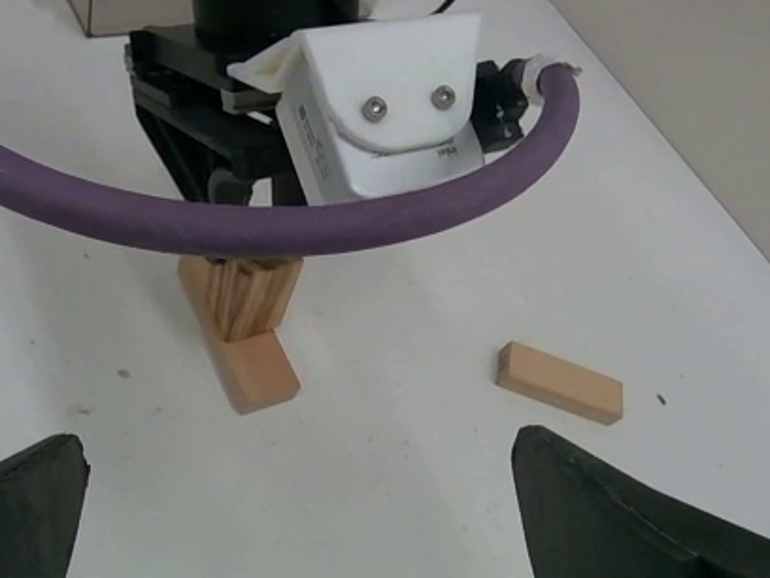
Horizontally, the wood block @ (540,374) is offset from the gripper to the right.
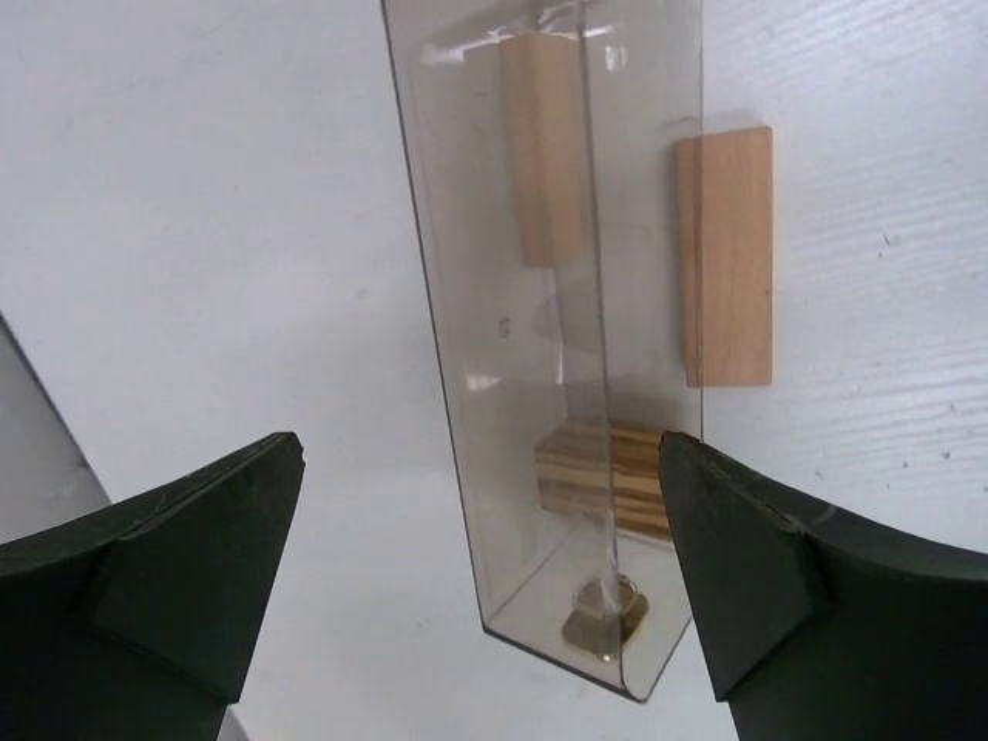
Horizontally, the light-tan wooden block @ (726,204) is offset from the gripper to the right.
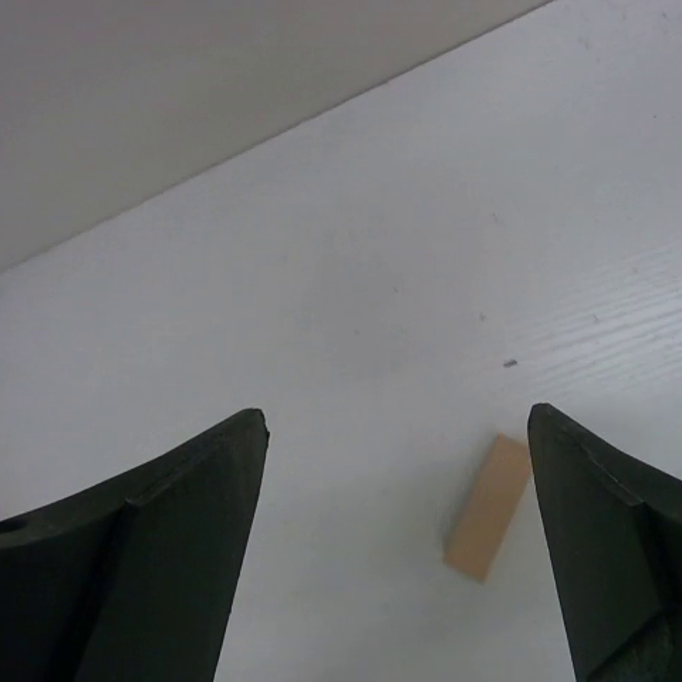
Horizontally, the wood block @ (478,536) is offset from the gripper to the right.
